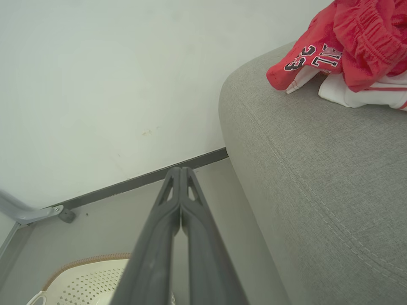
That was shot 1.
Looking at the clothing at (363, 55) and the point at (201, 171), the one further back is the point at (201, 171).
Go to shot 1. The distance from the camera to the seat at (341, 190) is 204 mm.
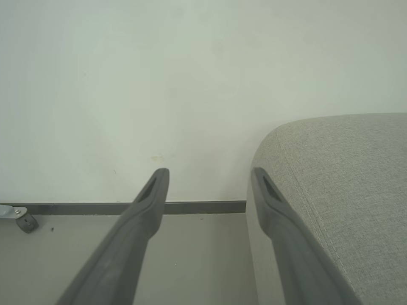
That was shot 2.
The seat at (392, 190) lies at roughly 183 mm from the camera.
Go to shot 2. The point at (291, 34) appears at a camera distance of 369 mm.
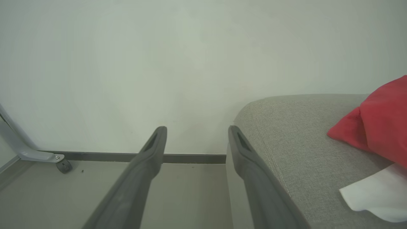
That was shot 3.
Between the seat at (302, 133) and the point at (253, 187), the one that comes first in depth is the point at (253, 187).
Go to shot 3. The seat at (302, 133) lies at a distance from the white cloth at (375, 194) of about 117 mm.
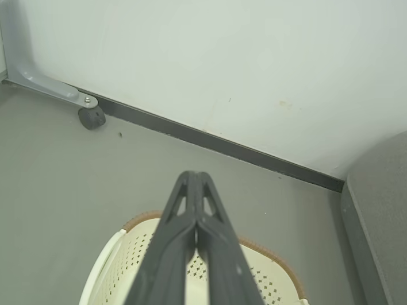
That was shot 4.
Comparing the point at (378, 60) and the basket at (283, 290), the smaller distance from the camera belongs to the basket at (283, 290).
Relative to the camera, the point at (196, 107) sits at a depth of 699 mm.
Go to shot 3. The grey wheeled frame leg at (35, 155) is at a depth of 594 mm.
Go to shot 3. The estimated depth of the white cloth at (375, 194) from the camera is 153 mm.
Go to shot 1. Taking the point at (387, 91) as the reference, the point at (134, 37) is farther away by 281 mm.
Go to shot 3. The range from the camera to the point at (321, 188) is 176 mm.
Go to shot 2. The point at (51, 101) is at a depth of 487 mm.
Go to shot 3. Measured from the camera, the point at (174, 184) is 564 mm away.
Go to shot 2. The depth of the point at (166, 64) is 421 mm.
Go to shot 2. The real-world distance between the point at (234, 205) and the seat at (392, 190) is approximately 436 mm.
